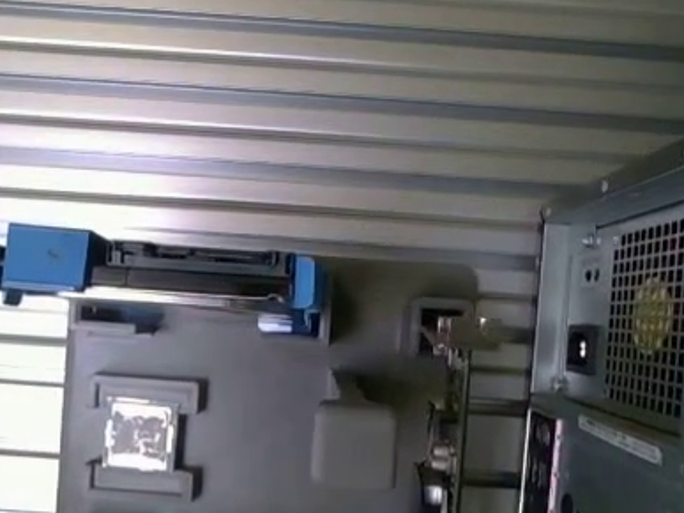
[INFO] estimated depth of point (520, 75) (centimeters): 39
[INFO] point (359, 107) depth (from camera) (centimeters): 39
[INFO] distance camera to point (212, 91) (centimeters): 39
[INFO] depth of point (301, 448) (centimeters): 36
